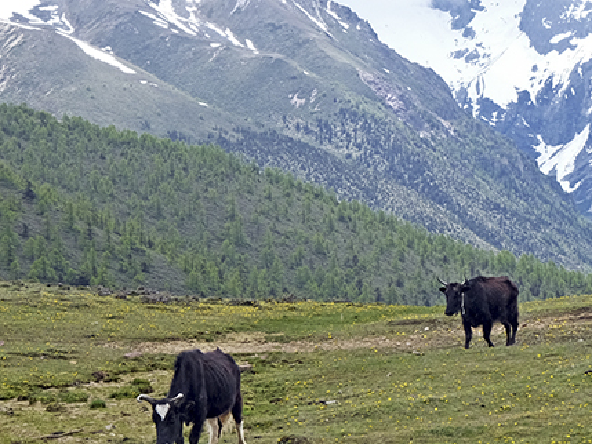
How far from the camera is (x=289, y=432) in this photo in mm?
45652

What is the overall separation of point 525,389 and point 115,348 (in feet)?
127

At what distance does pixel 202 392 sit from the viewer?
3894 cm

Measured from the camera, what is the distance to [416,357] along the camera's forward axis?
63.9m

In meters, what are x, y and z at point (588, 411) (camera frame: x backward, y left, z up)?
(-43.17, -11.37, -7.38)

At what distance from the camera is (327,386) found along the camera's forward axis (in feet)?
194

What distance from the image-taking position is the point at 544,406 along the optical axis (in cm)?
4539

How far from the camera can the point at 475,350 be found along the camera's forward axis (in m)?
63.8

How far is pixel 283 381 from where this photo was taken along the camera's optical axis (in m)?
62.8

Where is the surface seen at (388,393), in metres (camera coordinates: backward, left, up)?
(-53.22, -4.42, -8.13)

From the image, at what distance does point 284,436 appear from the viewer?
145 ft

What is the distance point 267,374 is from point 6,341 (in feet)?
79.6

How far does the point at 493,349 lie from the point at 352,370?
806 centimetres

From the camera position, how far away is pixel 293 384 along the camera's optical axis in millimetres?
61502

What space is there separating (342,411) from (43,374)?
75.9ft

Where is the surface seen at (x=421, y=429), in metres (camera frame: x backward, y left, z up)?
(-43.00, -4.84, -7.95)
